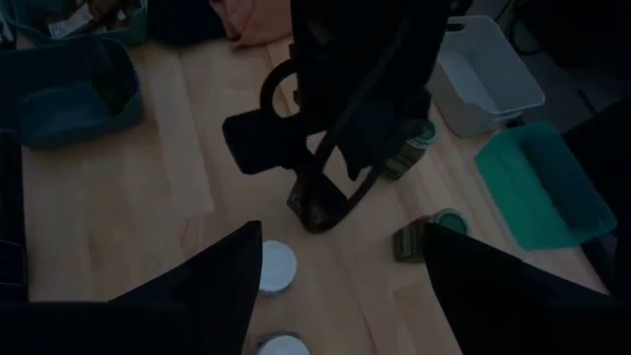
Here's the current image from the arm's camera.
Operator question: is the lid @ (279, 256) to the gripper's left in this view? (yes/no)
Yes
How far in front of the end effector tip, along its axis, is the lid @ (279, 256)? [cm]
15.2 centimetres
Up or down in my own frame, to aim at the lid @ (279, 256)?
Down
